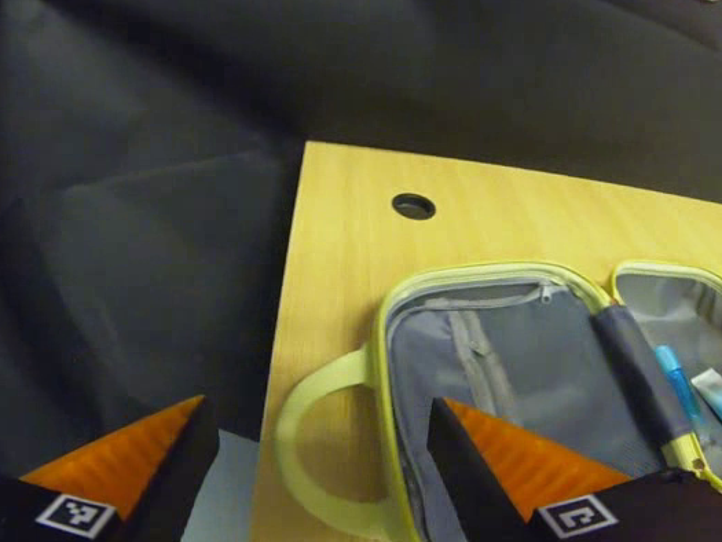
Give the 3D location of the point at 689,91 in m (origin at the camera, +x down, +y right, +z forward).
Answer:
(-0.285, 0.520, 0.484)

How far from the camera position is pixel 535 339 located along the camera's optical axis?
0.36 m

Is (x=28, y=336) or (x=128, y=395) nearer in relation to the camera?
(x=28, y=336)

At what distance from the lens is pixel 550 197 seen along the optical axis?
0.62 metres

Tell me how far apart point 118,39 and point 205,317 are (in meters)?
0.50

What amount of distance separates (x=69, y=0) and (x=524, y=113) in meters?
0.63

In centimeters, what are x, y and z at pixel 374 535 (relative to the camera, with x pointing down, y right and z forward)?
(19.7, 1.3, 23.9)

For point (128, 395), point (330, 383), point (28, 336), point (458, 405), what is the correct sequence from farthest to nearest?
point (128, 395)
point (28, 336)
point (330, 383)
point (458, 405)

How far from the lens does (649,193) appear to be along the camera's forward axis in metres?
0.69

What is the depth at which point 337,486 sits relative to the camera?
272 mm

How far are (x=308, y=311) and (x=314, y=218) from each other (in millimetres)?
151

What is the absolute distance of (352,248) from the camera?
0.47 metres

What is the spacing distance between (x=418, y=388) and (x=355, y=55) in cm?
43.1

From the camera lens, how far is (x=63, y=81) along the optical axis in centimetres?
40.7

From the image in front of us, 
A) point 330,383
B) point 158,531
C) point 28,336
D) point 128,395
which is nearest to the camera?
point 158,531

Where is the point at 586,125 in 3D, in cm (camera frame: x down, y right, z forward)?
(-23.2, 34.4, 56.4)

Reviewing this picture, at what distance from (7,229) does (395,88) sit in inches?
22.40

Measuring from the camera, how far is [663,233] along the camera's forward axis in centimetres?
60.0

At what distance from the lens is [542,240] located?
0.54 metres

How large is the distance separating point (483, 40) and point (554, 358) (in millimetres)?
415

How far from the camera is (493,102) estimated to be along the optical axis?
0.54 m

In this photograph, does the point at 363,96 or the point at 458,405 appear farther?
the point at 363,96

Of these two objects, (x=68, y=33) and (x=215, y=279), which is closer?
(x=68, y=33)
